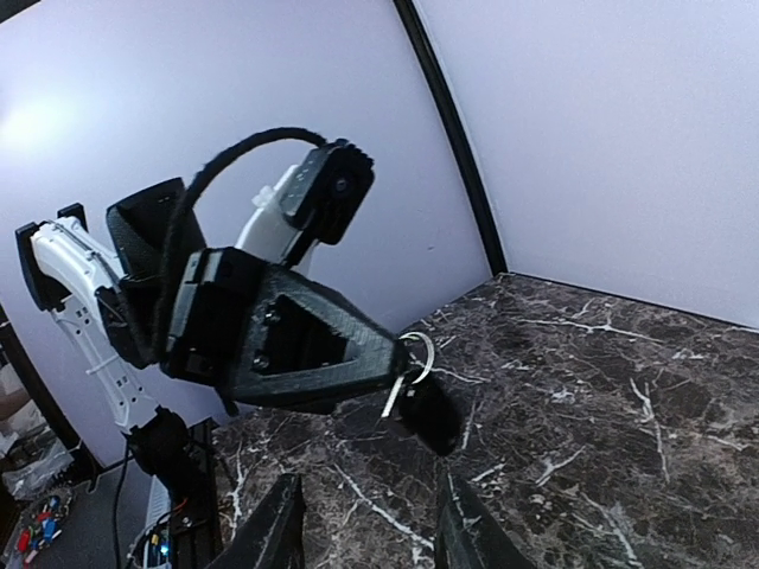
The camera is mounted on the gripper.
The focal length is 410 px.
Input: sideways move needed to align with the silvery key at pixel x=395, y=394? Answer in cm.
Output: right: 0.9 centimeters
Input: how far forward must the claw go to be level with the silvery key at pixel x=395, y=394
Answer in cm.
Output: 4.9 centimeters
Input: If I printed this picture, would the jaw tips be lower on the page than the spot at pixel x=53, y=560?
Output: no
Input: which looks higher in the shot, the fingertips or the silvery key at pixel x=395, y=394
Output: the silvery key at pixel x=395, y=394
